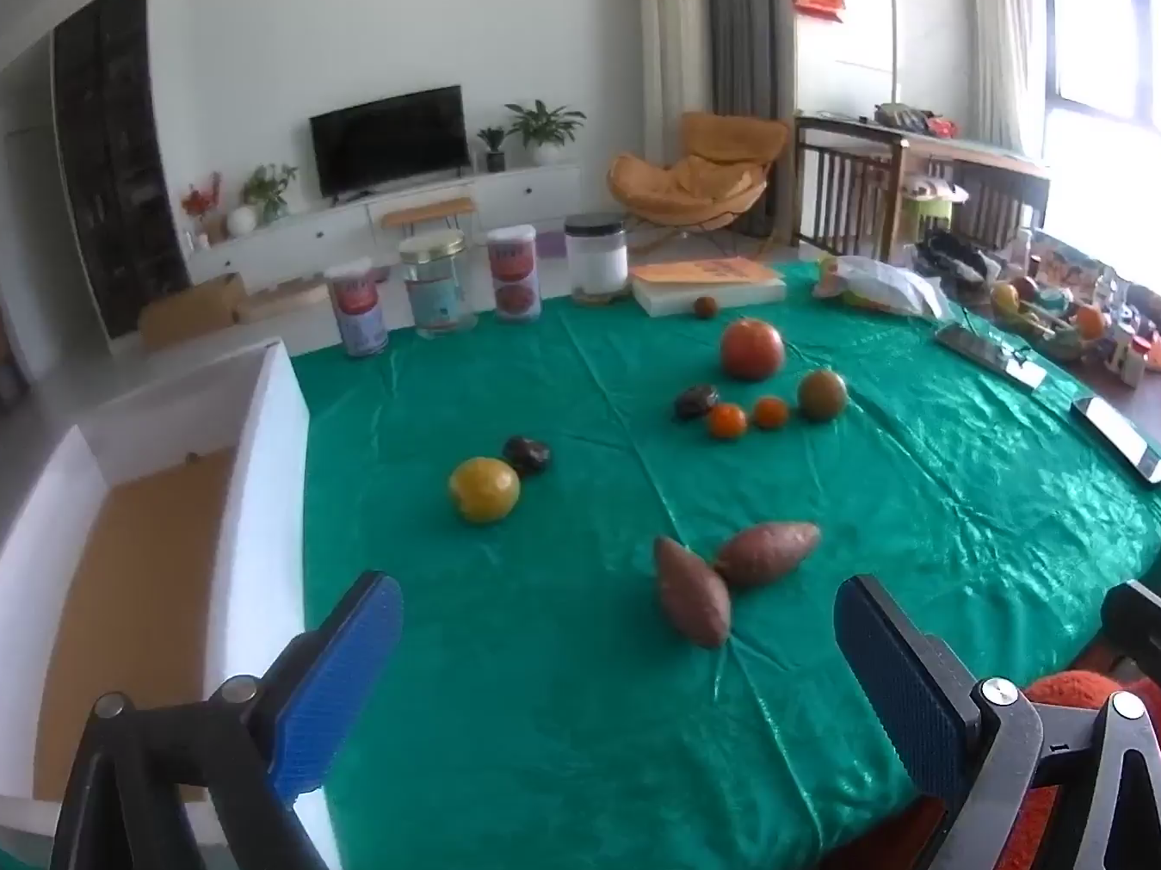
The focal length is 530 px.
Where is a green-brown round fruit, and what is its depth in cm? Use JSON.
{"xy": [819, 390], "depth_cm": 46.7}
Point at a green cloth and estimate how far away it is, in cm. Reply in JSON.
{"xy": [552, 774], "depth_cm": 23.5}
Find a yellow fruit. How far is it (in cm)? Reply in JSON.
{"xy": [484, 487], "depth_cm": 37.4}
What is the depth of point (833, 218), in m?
2.244
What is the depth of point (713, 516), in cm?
38.9
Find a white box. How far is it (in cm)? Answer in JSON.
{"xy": [250, 541], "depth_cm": 26.3}
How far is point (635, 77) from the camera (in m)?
2.640
